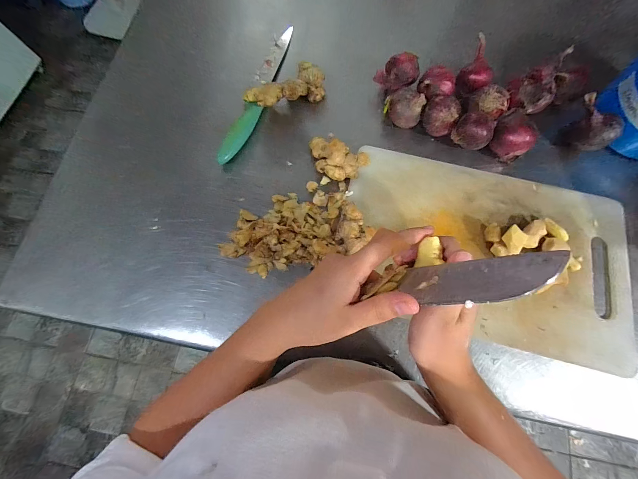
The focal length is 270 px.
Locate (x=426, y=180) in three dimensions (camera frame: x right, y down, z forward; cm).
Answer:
(16.3, -8.9, 41.3)

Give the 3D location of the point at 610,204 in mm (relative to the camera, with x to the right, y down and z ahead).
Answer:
(435, -53, 407)

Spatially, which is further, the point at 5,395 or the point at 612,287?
the point at 5,395

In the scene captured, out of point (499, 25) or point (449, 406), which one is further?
point (499, 25)

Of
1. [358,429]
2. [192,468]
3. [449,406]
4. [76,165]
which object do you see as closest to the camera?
[192,468]

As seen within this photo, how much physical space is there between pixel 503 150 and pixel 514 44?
109.5 centimetres

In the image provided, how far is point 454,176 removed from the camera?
1.372 feet

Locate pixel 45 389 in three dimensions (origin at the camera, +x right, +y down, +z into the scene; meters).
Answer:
(-1.274, 0.698, 1.272)

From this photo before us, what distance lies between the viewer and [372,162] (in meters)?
0.42

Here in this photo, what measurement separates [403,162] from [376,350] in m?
0.28

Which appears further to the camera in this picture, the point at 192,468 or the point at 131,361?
the point at 131,361

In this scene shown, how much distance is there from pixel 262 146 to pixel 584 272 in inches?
19.96

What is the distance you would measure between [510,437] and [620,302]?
299mm

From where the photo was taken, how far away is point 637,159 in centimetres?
43.3

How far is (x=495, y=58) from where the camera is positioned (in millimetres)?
1188

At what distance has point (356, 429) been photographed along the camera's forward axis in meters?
0.17

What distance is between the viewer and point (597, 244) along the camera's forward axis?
1.292 ft

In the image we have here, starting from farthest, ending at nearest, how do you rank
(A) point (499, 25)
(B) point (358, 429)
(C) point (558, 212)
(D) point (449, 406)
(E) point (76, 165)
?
(A) point (499, 25), (E) point (76, 165), (C) point (558, 212), (D) point (449, 406), (B) point (358, 429)

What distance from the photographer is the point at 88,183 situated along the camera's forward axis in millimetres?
557

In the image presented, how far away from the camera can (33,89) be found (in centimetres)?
177.1

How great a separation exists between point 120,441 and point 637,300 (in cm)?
67.2

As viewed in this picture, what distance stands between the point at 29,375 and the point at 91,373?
1.097 ft

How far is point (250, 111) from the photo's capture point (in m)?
0.45
